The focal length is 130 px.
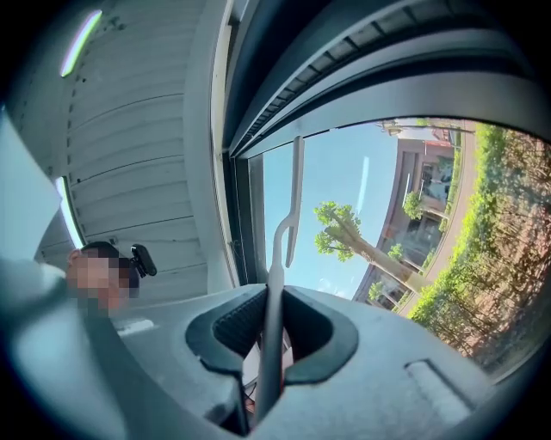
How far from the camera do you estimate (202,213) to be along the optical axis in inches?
47.52

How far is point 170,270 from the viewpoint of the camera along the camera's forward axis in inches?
54.93

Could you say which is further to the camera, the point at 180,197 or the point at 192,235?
the point at 192,235

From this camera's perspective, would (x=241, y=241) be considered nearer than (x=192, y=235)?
Yes

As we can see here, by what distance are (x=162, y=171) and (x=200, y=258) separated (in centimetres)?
113.5

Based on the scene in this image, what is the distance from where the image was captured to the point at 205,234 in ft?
4.252

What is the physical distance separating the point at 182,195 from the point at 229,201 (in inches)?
43.81

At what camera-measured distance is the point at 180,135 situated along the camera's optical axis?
1.013 m

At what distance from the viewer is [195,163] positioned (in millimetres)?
1025

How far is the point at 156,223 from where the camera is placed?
1.172m

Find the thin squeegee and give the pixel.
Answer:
(287, 225)

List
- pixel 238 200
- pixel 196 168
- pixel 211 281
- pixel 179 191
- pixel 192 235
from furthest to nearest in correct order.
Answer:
pixel 192 235
pixel 179 191
pixel 196 168
pixel 211 281
pixel 238 200

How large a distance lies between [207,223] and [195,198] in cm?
28.6

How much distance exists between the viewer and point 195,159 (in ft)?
3.315

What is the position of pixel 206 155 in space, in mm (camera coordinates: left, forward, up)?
(609, 973, 563)

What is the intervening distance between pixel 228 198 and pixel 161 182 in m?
1.219

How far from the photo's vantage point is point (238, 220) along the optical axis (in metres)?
0.526

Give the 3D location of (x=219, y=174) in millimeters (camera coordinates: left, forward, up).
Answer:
(229, 484, 187)
